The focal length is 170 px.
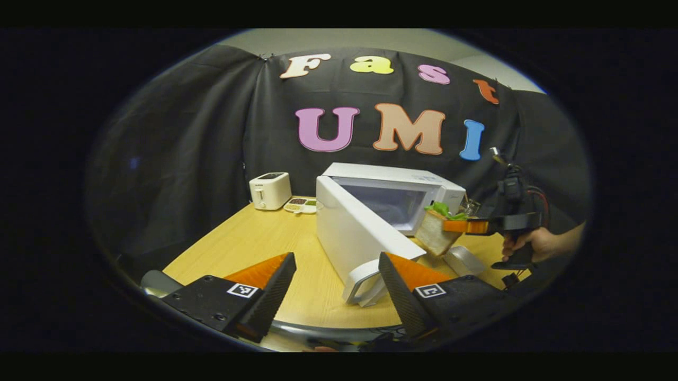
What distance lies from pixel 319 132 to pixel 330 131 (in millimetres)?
50

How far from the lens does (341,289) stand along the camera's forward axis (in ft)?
1.016

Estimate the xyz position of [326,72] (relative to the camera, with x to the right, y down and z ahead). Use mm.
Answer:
(-65, -668, 618)

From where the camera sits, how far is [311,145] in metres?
0.763

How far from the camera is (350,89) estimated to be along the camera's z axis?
647 millimetres

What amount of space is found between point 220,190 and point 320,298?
0.764 metres

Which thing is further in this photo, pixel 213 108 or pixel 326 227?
pixel 213 108

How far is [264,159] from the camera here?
78.8 centimetres

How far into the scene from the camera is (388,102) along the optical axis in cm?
65.8

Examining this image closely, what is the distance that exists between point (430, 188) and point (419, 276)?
409mm

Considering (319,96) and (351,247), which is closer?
(351,247)

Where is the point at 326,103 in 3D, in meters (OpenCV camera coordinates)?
(-0.060, -0.474, 0.685)

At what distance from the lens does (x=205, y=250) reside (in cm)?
36.6

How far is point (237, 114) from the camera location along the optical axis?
657 mm

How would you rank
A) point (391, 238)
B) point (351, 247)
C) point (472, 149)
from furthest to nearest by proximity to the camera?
point (472, 149)
point (351, 247)
point (391, 238)

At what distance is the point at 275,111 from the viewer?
70.5cm

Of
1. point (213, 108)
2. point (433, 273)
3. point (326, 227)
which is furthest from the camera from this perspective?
point (213, 108)

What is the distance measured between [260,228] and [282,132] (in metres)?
0.523

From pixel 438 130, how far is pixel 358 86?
1.487ft

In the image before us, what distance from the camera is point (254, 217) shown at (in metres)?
0.614

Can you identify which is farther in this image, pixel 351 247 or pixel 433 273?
pixel 351 247

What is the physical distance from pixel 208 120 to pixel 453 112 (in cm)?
120.8

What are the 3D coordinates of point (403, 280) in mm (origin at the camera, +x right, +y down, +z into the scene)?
(41, 63, 90)
